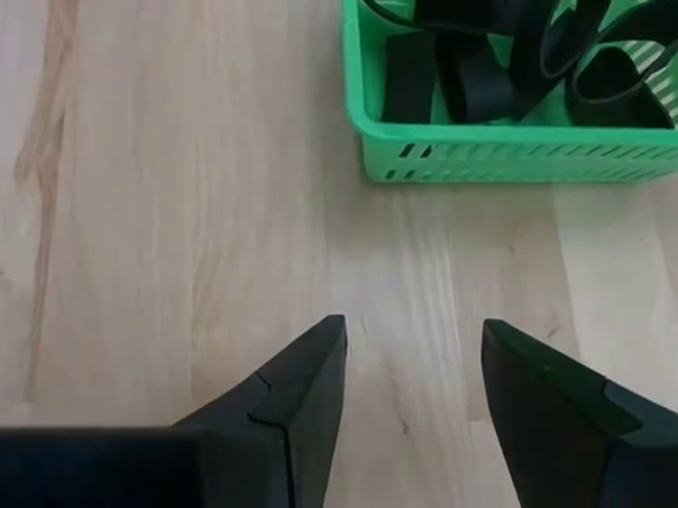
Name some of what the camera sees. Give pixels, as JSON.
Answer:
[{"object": "green basket", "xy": [585, 148]}]

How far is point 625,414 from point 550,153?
104mm

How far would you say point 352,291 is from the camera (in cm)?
16.5

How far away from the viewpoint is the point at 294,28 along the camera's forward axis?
19.3cm

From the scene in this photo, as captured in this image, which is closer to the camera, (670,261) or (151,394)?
(151,394)

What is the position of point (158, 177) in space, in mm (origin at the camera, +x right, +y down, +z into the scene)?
(-65, -28, 170)

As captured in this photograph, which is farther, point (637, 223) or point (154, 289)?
point (637, 223)

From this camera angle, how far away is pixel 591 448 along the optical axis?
60mm

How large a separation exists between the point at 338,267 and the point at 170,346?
62 mm

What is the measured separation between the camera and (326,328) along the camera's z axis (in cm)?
9.7

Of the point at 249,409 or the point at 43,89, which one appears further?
the point at 43,89

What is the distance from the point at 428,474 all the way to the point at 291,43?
0.17m

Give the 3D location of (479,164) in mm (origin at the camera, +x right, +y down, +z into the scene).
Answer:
(47, -30, 151)

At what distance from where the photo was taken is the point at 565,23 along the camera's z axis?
174mm

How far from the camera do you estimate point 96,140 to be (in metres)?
0.17

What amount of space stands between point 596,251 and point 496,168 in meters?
0.06

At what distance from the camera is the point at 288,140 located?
7.05 inches

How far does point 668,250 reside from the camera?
181 mm
